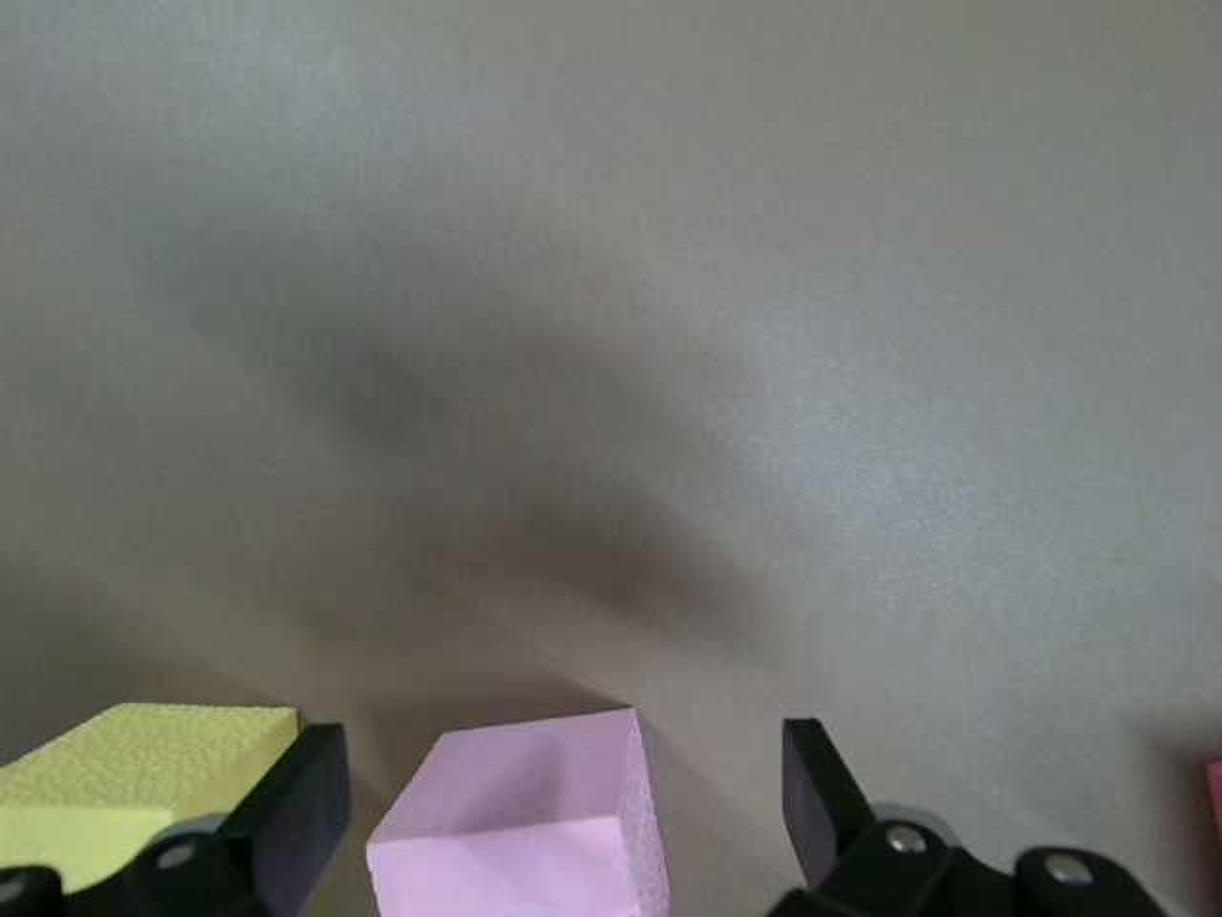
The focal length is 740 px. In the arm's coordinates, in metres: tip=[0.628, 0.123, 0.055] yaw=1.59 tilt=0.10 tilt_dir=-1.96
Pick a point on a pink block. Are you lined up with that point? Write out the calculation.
Pink block: at (518, 824)
Where the gripper would land: (594, 645)
Offset right in the image: about -0.012 m
Offset up in the image: about -0.025 m
Image right, in the arm's axes = (cos(yaw), sin(yaw)) = (cos(1.59), sin(1.59)) = (-0.019, 1.000)
Image up, in the arm's axes = (-sin(yaw), cos(yaw)) = (-1.000, -0.019)
Move = offset right * image right + offset up * image up = -0.012 * (-0.019, 1.000) + (-0.025) * (-1.000, -0.019) = (0.025, -0.012) m
Goal = tip + move = (0.628, 0.123) + (0.025, -0.012) = (0.653, 0.111) m
Length of the move = sqrt(0.025^2 + (-0.012)^2) = 0.028 m
Lined up (within 0.02 m)? 0.028 >= 0.02, so no
